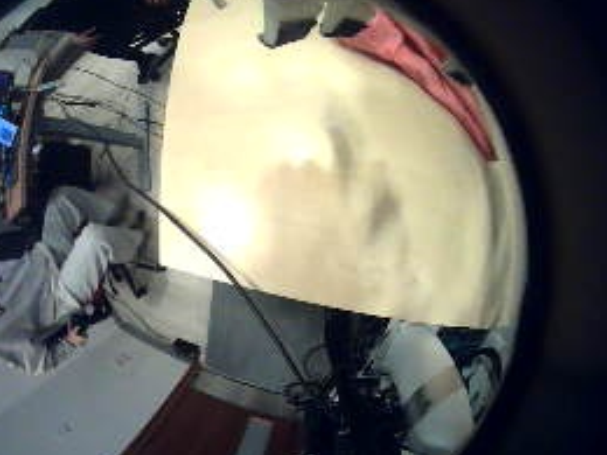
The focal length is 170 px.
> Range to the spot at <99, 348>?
It's 0.51 m away.
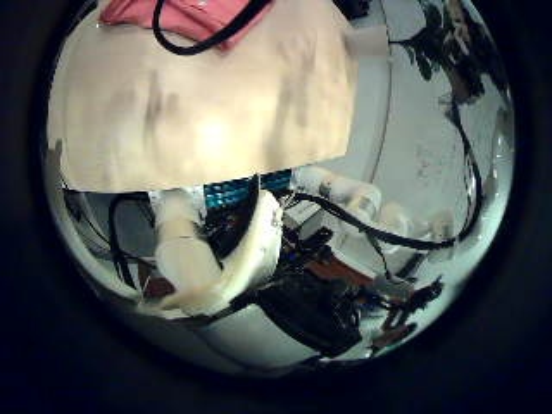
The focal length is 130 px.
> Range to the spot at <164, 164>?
It's 0.19 m away.
